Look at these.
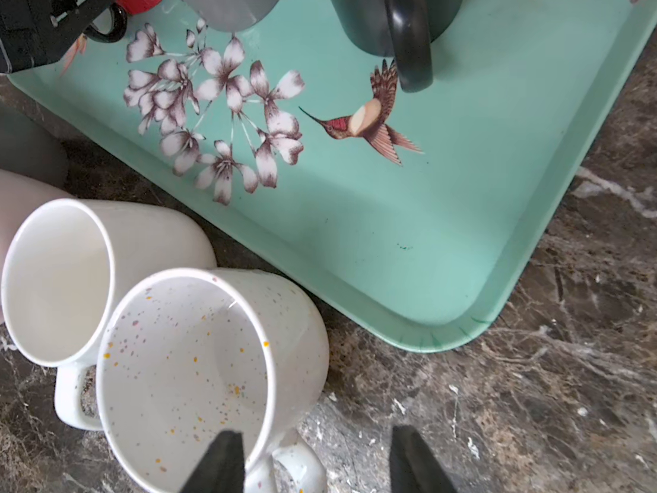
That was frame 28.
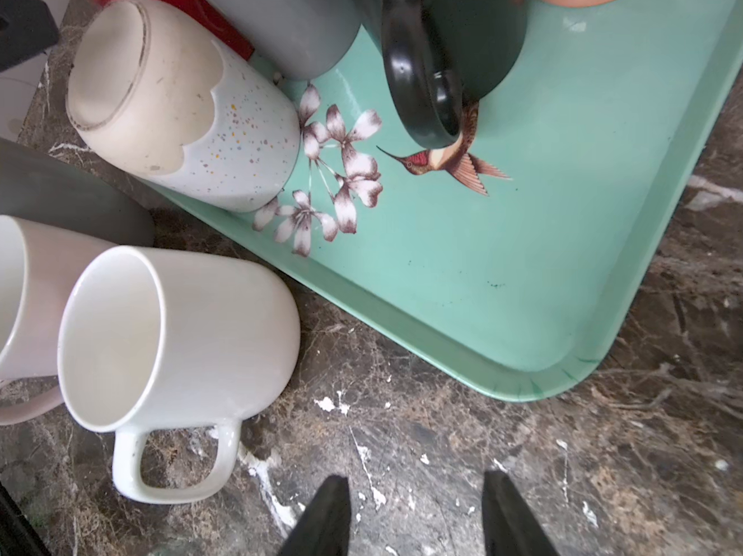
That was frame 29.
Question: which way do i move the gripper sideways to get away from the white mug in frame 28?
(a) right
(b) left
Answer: a

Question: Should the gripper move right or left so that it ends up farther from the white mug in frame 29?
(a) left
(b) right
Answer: b

